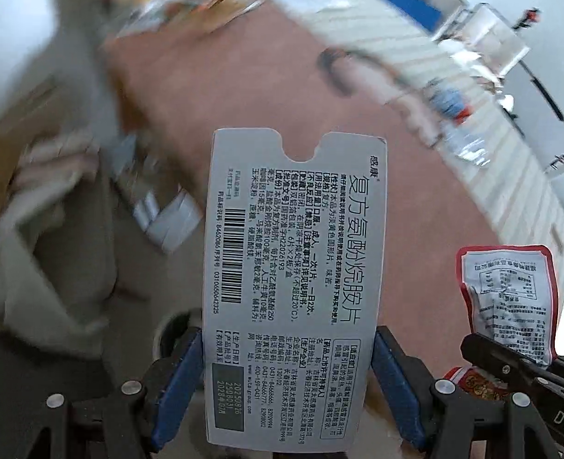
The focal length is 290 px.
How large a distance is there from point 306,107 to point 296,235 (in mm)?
287

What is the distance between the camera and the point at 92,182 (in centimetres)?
53.9

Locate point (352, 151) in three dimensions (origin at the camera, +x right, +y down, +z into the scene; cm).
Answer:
(2.9, -3.3, 11.4)

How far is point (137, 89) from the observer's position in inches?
12.19

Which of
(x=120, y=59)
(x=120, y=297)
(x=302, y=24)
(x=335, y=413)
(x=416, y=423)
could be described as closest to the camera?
(x=416, y=423)

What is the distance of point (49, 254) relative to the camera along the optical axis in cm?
47.2

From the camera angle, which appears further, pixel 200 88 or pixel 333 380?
pixel 200 88

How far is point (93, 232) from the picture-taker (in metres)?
0.514

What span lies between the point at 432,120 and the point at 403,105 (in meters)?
0.061

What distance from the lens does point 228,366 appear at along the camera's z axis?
0.375ft

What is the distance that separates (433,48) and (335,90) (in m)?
0.412

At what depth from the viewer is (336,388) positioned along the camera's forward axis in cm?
10.7

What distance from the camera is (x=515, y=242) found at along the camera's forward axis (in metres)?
0.392

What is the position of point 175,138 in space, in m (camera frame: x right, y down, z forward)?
(-0.122, -0.107, 0.300)

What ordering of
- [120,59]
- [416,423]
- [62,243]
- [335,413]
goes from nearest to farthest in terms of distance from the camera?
[416,423], [335,413], [120,59], [62,243]

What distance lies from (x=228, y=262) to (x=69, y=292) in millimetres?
552

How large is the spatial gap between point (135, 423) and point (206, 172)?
0.267 meters

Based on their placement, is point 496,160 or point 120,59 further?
point 496,160

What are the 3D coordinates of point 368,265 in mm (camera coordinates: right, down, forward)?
(36, 14, 112)

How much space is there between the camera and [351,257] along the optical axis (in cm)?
11.3

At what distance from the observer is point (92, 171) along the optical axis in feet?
1.606

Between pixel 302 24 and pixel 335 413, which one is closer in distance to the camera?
pixel 335 413

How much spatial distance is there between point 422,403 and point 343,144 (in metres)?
0.102
